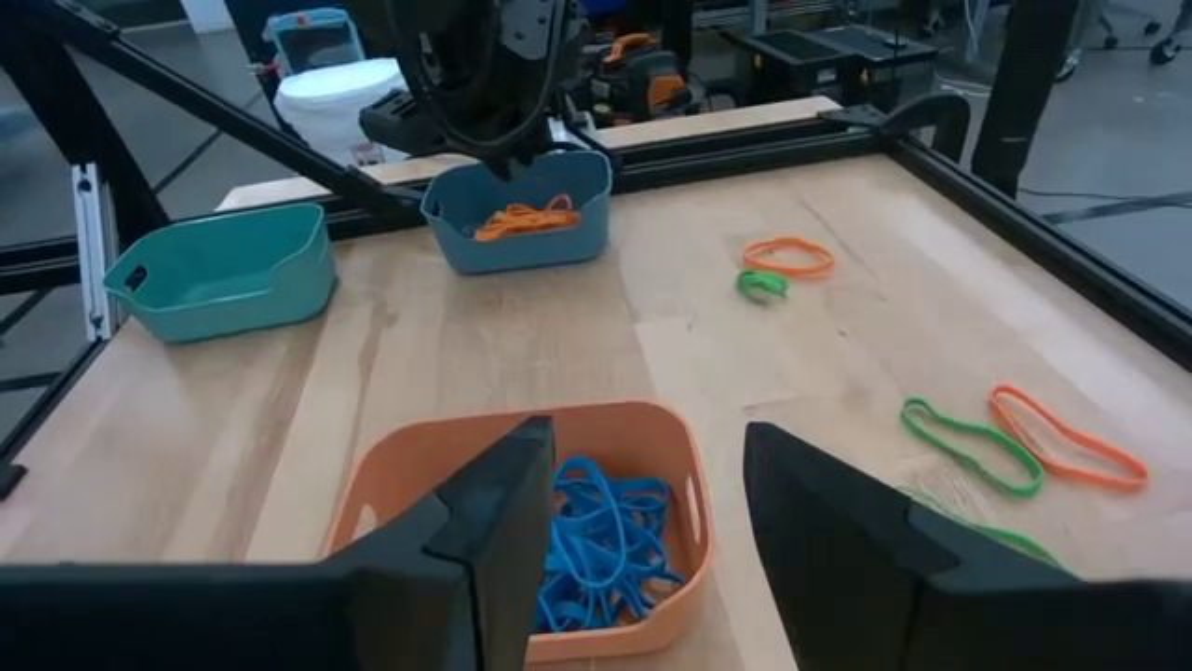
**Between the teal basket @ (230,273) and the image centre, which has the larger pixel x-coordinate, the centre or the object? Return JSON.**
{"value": "the centre"}

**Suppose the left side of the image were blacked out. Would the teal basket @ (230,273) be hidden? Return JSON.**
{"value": "yes"}

